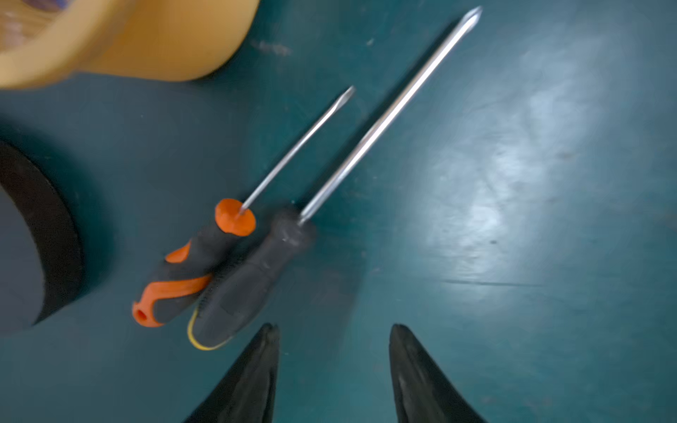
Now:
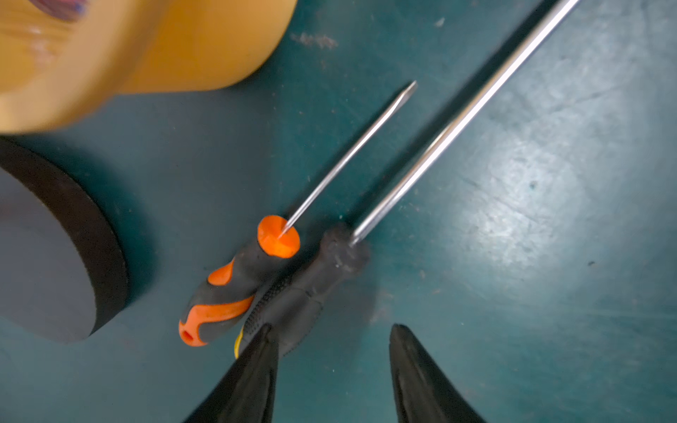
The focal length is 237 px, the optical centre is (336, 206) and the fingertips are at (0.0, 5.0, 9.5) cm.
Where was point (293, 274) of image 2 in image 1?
[248, 252]
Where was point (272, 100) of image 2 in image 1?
[232, 96]
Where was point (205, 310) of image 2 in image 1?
[160, 287]
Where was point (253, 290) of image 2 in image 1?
[210, 269]
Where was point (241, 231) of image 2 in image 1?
[200, 218]
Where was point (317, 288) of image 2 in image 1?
[268, 263]
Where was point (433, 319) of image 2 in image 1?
[374, 296]
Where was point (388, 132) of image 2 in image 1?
[332, 128]
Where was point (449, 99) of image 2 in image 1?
[378, 104]
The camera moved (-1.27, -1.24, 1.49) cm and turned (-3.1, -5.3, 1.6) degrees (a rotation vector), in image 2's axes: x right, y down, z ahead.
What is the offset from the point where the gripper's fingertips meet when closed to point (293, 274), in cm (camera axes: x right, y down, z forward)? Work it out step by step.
In image 1: (248, 252)
Lens distortion: small
Without the rotation = (248, 252) rotated by (3.1, 5.3, -1.6) degrees = (274, 240)
Shift in y = 240 − 274 = -34 px
Pixels from centre = 240 − 206 = 34 px
Depth = (focal length × move down − pixels from centre × move ahead) / shift = (237 × (-1.24) − 34 × 1.49) / (-34) = (-293.88 − 50.66) / (-34) = -344.54 / (-34) = 10.1 cm
Right of the camera ≈ -1.8 cm
Down from the camera ≈ 2.7 cm
From the fingertips = (right, down, depth) − fingertips = (-1.8, 2.7, 10.1) − (0.0, 5.0, 9.5) = (-1.8, -2.3, 0.6) cm
Would the fingertips close on that exact spot? no
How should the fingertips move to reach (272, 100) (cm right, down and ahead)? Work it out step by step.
In image 1: (232, 96)
Lens distortion: small
Without the rotation = (232, 96) rotated by (3.1, 5.3, -1.6) degrees = (252, 87)
Shift in x = 252 − 272 = -20 px
Pixels from centre = 252 − 336 = -84 px
Depth = (focal length × move right − pixels from centre × move ahead) / shift = (237 × (-1.27) − (-84) × 1.49) / (-20) = (-300.99 − (-125.16)) / (-20) = -175.83 / (-20) = 8.8 cm
Right of the camera ≈ -2.4 cm
Down from the camera ≈ -3.7 cm
From the fingertips = (right, down, depth) − fingertips = (-2.4, -3.7, 8.8) − (0.0, 5.0, 9.5) = (-2.4, -8.7, -0.7) cm
Would the fingertips close on that exact spot? no
